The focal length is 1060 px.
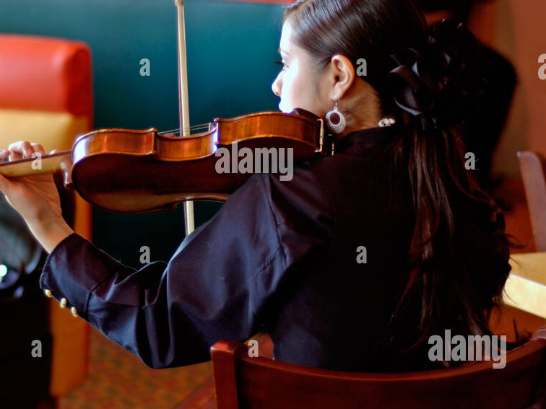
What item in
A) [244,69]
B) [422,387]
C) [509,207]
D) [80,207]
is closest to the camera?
[422,387]

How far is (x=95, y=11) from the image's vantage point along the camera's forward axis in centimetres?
306

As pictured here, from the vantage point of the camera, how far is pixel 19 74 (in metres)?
2.38

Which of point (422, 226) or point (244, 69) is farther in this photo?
point (244, 69)

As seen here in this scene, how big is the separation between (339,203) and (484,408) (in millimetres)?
257

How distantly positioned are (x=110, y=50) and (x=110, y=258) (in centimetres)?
192

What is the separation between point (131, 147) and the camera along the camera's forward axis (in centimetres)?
126

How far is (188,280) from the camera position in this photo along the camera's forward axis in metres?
1.13

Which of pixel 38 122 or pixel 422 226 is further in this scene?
pixel 38 122

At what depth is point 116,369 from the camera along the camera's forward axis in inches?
108

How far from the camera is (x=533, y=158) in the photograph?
5.69ft

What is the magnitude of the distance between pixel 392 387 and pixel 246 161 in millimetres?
367

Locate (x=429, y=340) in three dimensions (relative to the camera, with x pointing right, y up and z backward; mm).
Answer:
(170, -149, -1153)

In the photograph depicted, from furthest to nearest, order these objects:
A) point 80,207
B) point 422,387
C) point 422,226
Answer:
point 80,207 > point 422,226 > point 422,387

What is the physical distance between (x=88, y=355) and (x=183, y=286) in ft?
4.67

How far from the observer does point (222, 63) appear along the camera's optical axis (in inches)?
117

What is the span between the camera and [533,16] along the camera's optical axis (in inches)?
178

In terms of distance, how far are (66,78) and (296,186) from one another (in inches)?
53.8

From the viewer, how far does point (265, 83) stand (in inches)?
115

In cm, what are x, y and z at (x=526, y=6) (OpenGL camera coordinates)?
(109, 85, -452)

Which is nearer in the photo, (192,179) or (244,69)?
(192,179)

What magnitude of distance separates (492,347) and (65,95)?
4.68 ft

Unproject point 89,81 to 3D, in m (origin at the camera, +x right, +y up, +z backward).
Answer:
(-0.42, 0.28, -2.43)
